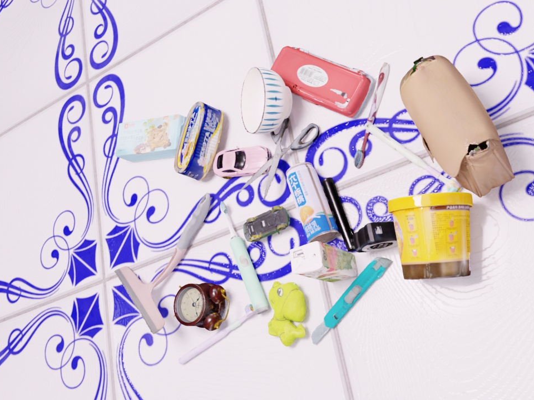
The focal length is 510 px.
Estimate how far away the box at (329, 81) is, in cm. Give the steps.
Edges: (274, 61), (368, 97)
Physical size ≈ 18.0 cm
Apparent size = √((368 − 274)² + (97 − 61)²) = 101 px
Distance from the camera = focal length × physical size / apparent size = 510 × 18.0 / 101 = 90.9 cm
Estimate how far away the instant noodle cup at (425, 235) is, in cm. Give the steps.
Edges: (430, 193), (430, 278)
Physical size ≈ 12.0 cm
Apparent size = 278 − 193 = 85 px
Distance from the camera = focal length × physical size / apparent size = 510 × 12.0 / 85 = 72.0 cm
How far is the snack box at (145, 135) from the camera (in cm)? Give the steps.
Edges: (116, 142), (180, 135)
Physical size ≈ 13.4 cm
Apparent size = √((180 − 116)² + (142 − 135)²) = 64 px
Distance from the camera = focal length × physical size / apparent size = 510 × 13.4 / 64 = 106.8 cm
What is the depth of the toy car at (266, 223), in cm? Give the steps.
Edges: (244, 234), (288, 213)
Physical size ≈ 8.6 cm
Apparent size = √((288 − 244)² + (234 − 213)²) = 49 px
Distance from the camera = focal length × physical size / apparent size = 510 × 8.6 / 49 = 89.5 cm
